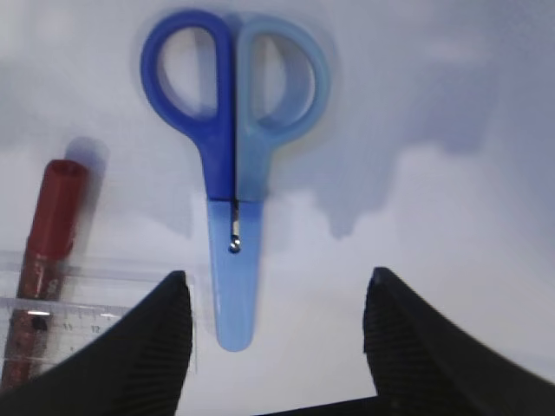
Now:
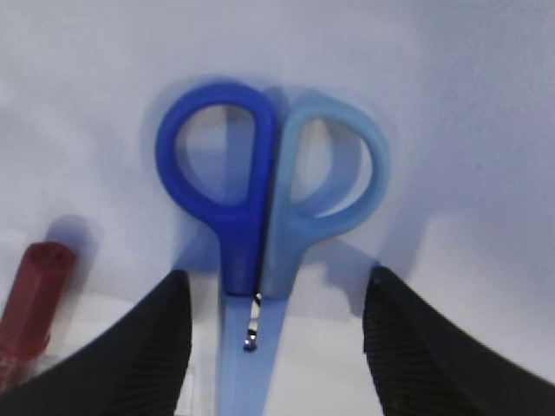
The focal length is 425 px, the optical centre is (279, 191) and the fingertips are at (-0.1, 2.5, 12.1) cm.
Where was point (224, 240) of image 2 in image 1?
[203, 152]
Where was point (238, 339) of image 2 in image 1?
[224, 241]
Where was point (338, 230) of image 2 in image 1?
[292, 136]
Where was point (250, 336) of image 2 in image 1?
[234, 241]
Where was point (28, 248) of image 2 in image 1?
[49, 163]
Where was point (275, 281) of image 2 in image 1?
[247, 186]
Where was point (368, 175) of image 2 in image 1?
[312, 86]
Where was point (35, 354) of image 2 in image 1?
[62, 256]
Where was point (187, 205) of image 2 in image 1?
[172, 123]
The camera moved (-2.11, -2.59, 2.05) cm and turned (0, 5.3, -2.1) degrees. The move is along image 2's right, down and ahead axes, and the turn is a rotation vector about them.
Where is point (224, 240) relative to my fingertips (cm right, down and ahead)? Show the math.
Same point in image 1: (203, 152)
Lens distortion: small
Without the rotation = (203, 152) rotated by (0, -5.3, 2.1) degrees = (163, 148)
Parallax in y = 148 - 240 = -92 px
Pixels from centre = 148 - 191 = -43 px
Depth = (focal length * move down - pixels from centre * move ahead) / parallax = (425 * (-2.59) - (-43) * 2.05) / (-92) = (-1100.75 - (-88.15)) / (-92) = -1012.6 / (-92) = 11.0 cm
Right of the camera = (x - centre x) * depth / focal length = (224 - 279) * 11.0 / 425 = -1.4 cm
Down from the camera = (y - centre y) * depth / focal length = (240 - 191) * 11.0 / 425 = 1.3 cm
Offset = (right, down, depth) - fingertips = (-1.4, 1.3, 11.0) - (-0.1, 2.5, 12.1) = (-1.3, -1.2, -1.1) cm
Is that point where the fingertips would close? maybe
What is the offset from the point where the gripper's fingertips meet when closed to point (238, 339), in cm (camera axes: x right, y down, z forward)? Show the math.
Same point in image 1: (224, 241)
Lens distortion: small
Without the rotation = (224, 241) rotated by (0, -5.3, 2.1) degrees = (182, 239)
Parallax in y = 239 - 339 = -100 px
Pixels from centre = 239 - 191 = 48 px
Depth = (focal length * move down - pixels from centre * move ahead) / parallax = (425 * (-2.59) - 48 * 2.05) / (-100) = (-1100.75 - 98.4) / (-100) = -1199.15 / (-100) = 12.0 cm
Right of the camera = (x - centre x) * depth / focal length = (238 - 279) * 12.0 / 425 = -1.2 cm
Down from the camera = (y - centre y) * depth / focal length = (339 - 191) * 12.0 / 425 = 4.2 cm
Offset = (right, down, depth) - fingertips = (-1.2, 4.2, 12.0) - (-0.1, 2.5, 12.1) = (-1.1, 1.7, -0.1) cm
Is that point where the fingertips would close? maybe
